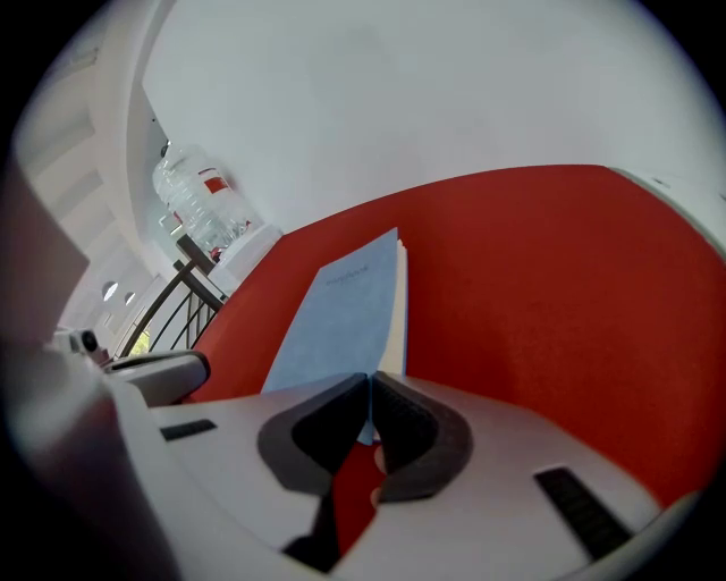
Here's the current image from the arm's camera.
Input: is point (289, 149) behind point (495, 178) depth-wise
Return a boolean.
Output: true
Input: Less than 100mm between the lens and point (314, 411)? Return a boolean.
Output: true
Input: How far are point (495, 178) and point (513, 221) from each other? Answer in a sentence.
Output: In the real scene, point (495, 178) and point (513, 221) are separated by 205mm, point to point.
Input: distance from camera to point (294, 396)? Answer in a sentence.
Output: Point (294, 396) is at a depth of 68mm.
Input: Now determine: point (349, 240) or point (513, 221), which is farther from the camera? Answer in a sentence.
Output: For point (349, 240) versus point (513, 221), the deeper object is point (349, 240).
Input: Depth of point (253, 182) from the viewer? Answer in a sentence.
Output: Point (253, 182) has a depth from the camera of 530mm.
